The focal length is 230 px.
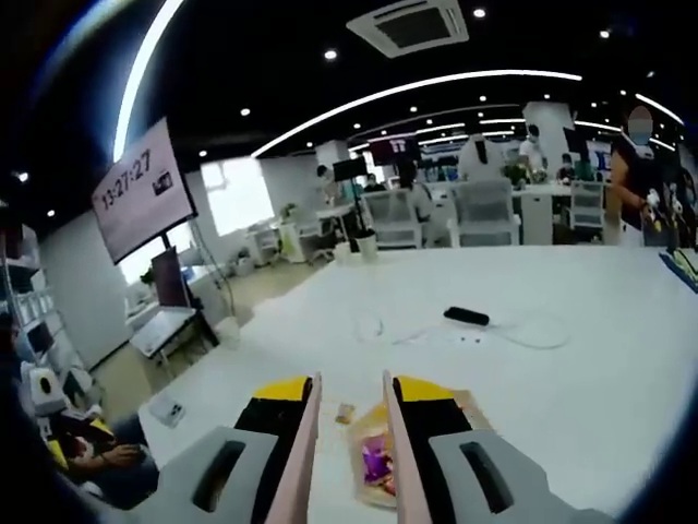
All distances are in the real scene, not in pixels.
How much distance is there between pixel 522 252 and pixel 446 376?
653mm

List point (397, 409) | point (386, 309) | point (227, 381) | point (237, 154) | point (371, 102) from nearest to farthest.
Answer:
point (397, 409)
point (227, 381)
point (386, 309)
point (371, 102)
point (237, 154)

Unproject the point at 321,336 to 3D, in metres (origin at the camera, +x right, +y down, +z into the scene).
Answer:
(-0.084, 0.174, 0.588)

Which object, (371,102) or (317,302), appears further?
(371,102)

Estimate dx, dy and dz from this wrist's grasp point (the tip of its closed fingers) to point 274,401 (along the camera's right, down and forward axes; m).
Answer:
(-0.042, -0.004, -0.051)

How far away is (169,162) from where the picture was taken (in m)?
0.461

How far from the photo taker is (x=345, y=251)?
1063 mm

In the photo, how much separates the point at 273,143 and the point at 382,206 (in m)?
3.969

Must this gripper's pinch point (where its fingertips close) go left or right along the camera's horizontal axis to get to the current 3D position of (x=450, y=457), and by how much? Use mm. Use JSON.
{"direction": "right", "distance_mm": 16}

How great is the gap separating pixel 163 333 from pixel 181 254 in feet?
13.264

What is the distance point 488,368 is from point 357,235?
0.727 m

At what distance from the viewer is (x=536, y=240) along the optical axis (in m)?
2.031

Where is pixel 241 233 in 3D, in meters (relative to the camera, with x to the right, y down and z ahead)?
(-2.556, -0.860, 4.829)

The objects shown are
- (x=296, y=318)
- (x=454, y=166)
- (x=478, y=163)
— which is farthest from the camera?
(x=454, y=166)

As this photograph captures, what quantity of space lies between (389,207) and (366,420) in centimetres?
183.6

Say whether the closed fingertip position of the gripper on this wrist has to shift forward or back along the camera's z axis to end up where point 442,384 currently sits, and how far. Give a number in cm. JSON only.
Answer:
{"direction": "forward", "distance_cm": 22.4}

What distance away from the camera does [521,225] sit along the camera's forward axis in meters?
2.068

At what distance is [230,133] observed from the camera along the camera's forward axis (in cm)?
337.0

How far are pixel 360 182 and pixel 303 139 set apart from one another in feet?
9.123

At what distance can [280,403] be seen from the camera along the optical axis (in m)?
0.075

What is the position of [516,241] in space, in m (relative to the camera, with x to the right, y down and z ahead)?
(1.160, -0.204, 1.337)

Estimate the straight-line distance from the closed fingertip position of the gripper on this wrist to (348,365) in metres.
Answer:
0.369

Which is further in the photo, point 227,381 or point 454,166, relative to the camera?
point 454,166

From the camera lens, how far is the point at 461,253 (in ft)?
2.820

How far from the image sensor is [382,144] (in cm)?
247.8

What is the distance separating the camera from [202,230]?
4.082 m

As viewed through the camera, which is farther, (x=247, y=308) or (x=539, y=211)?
(x=247, y=308)
